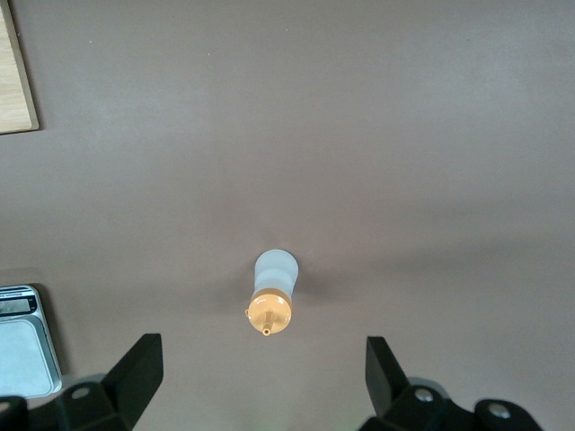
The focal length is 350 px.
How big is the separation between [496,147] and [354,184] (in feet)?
0.730

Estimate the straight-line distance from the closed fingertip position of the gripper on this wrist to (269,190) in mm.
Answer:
398

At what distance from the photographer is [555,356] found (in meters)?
0.601

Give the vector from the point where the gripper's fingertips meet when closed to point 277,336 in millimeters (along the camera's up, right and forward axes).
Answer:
(-148, -11, 439)

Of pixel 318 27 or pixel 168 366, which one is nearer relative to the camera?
pixel 318 27

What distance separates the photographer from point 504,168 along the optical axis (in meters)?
0.534

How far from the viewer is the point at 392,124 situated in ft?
1.716

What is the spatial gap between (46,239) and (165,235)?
0.202 metres

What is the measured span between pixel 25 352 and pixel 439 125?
0.765m

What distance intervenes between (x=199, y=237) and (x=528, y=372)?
2.031 feet

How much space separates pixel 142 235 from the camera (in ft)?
1.865

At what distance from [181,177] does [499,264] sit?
53.4 centimetres

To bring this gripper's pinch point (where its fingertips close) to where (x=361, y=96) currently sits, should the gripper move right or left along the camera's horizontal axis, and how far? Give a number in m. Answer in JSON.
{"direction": "right", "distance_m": 0.118}

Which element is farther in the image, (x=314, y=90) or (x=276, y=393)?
(x=276, y=393)

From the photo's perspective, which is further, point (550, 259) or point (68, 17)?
point (550, 259)

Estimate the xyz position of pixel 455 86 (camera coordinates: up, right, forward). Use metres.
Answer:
(0.193, 0.246, 0.510)

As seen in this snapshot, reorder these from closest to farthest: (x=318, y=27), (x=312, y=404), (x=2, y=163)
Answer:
(x=318, y=27), (x=2, y=163), (x=312, y=404)

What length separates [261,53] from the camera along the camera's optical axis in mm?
505

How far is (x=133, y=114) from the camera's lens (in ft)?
1.729

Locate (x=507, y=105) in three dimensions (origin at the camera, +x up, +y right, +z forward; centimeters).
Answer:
(16.7, 32.4, 51.4)

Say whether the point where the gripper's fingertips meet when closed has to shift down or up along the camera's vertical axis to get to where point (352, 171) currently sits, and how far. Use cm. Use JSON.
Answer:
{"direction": "up", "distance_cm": 13.0}

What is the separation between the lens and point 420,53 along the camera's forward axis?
0.501m

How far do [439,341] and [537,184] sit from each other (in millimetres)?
302

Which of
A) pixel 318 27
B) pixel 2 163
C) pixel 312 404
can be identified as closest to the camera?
pixel 318 27

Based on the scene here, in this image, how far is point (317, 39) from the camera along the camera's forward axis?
1.640 feet

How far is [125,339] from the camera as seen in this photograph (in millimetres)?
610

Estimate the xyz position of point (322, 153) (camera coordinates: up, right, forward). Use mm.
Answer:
(98, 50, 534)
